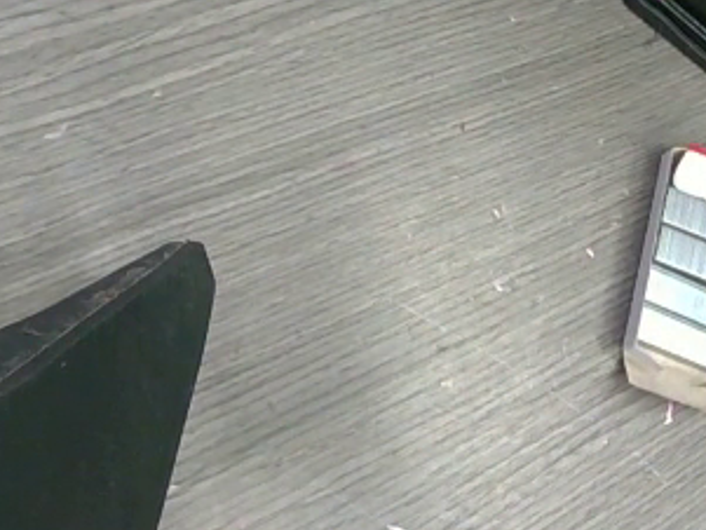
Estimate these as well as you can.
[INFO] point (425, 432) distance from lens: 26.4 centimetres.
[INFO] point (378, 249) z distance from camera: 26.4 centimetres.
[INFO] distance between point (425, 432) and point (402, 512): 2.2 centimetres.
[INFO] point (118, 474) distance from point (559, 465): 18.3 centimetres.
